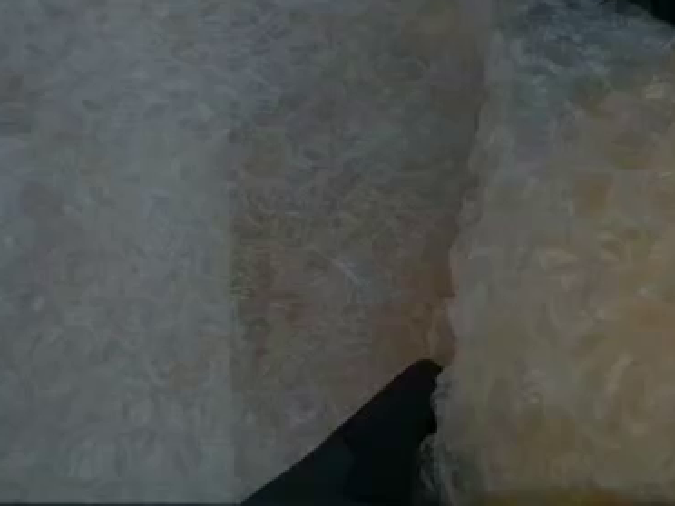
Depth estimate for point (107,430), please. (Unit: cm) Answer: about 11.6 centimetres
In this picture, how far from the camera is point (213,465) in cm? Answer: about 11.6 centimetres
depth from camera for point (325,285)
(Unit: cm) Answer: about 14.6 centimetres
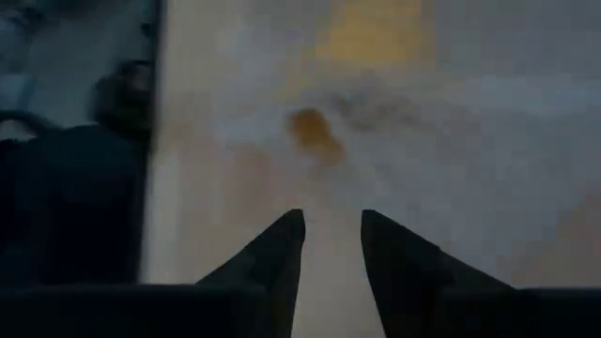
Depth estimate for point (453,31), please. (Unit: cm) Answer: about 24.6 centimetres
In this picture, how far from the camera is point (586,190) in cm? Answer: about 16.6 centimetres
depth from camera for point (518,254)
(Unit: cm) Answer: about 16.7 centimetres
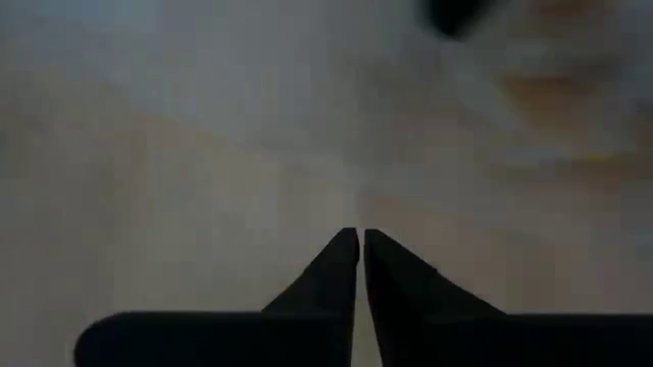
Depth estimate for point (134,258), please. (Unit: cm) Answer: about 17.1 centimetres
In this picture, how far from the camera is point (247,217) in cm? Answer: about 18.0 centimetres
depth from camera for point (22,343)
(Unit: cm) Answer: about 15.6 centimetres
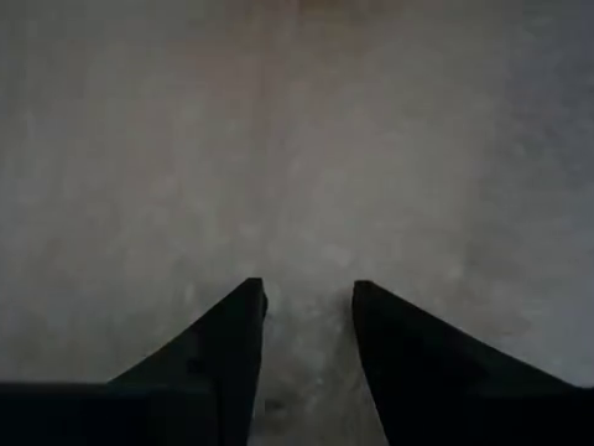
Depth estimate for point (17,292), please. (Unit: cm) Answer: about 10.2 centimetres
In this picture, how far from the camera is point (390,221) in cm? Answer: about 11.9 centimetres
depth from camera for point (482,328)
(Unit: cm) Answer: about 11.3 centimetres
